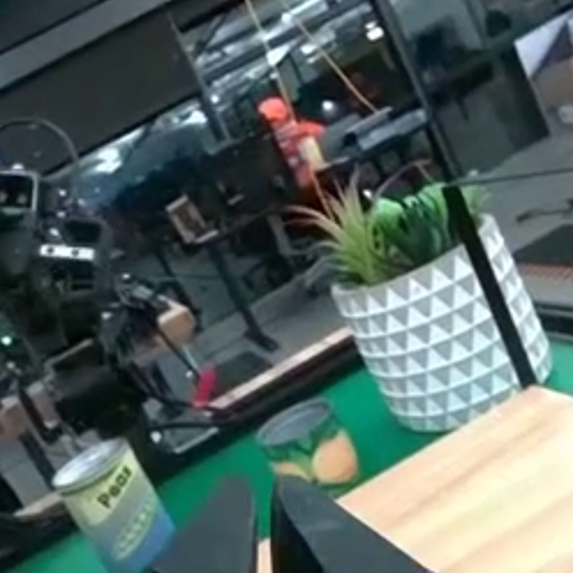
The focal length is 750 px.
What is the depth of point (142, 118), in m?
3.35
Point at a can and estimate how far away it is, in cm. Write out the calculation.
Location: (102, 484)
Opposite edges: (81, 532), (154, 487)
Size in the image = √((154 − 81)² + (532 − 487)²) = 86 px
Real size ≈ 6.5 cm
Depth = focal length × real size ÷ size in the image = 750 × 6.5 ÷ 86 = 56.7 cm
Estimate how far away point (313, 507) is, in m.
0.09
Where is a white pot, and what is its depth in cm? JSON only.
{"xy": [421, 322], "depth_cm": 52.7}
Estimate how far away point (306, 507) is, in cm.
9.3
